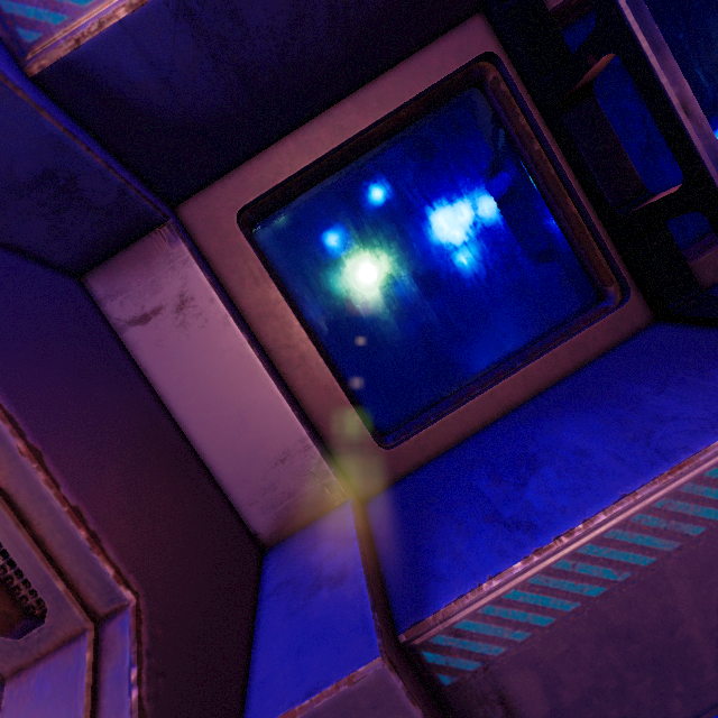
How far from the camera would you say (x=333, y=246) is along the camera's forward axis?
159cm

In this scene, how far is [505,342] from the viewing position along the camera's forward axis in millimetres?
1626

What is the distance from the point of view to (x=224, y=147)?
1.29 metres

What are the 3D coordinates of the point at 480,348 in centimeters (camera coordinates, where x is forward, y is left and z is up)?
(163, -55, 5)

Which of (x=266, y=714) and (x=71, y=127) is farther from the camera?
(x=71, y=127)

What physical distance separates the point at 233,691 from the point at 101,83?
1.59 metres

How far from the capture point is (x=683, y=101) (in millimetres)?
1018

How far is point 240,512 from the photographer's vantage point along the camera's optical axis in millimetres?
1349

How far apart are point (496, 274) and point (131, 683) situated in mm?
1722

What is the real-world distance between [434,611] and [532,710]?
1.25 ft

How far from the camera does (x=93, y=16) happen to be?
0.84m

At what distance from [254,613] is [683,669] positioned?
122cm

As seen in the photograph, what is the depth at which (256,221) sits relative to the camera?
1.54 m

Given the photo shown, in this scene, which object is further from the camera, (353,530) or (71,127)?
(353,530)

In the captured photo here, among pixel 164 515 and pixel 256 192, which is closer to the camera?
pixel 164 515

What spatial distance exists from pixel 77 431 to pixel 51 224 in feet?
2.08

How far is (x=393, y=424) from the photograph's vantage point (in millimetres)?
1641

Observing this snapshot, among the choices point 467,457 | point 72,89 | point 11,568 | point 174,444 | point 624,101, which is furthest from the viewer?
point 624,101

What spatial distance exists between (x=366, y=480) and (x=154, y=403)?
2.79 feet

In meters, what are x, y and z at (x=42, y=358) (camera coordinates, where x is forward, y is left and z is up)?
(0.94, 0.83, 0.00)

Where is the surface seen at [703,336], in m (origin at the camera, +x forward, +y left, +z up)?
(1.26, -1.21, 0.08)

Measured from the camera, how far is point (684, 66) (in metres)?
1.57

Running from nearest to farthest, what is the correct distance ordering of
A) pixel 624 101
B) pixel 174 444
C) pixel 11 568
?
pixel 11 568, pixel 174 444, pixel 624 101
